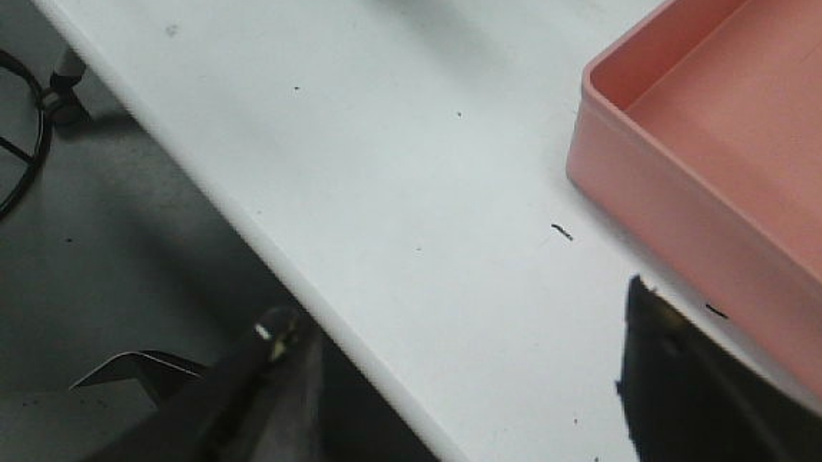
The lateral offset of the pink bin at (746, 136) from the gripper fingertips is 0.185 metres to the right.
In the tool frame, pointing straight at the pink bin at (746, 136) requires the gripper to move down.
